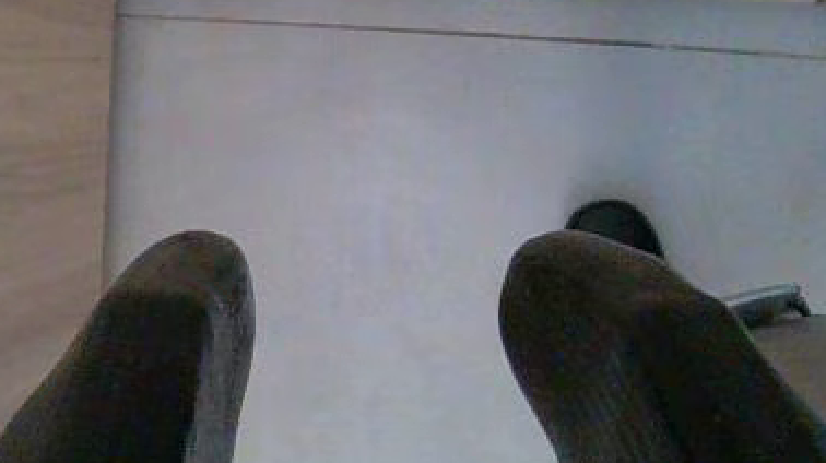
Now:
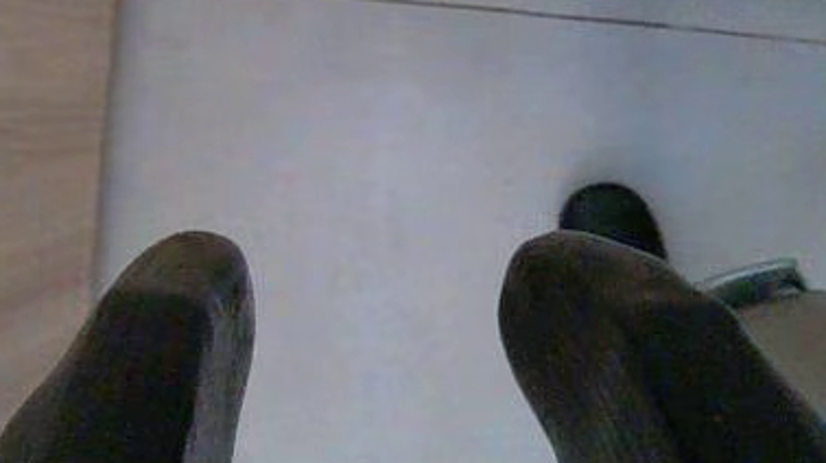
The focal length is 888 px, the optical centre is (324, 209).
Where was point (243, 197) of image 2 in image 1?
[245, 225]
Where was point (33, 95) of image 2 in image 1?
[35, 136]
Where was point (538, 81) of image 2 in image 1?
[529, 104]
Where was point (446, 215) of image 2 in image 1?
[444, 237]
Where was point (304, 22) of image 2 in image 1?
[298, 53]
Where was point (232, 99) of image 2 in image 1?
[231, 130]
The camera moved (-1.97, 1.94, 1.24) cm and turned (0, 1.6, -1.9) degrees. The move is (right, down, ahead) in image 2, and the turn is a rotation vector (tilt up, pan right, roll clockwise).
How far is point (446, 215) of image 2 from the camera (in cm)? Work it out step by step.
In image 1: (444, 237)
Lens distortion: small
With the camera's turn undone = (444, 237) rotated by (0, -1.6, 1.9) degrees = (418, 240)
Disparity in x = 418 - 446 = -28 px
Pixels from centre = 418 - 324 = 94 px
Depth = (focal length * move right - pixels from centre * move ahead) / disparity = (888 * (-1.97) - 94 * 1.24) / (-28) = (-1749.36 - 116.56) / (-28) = -1865.92 / (-28) = 66.6 cm
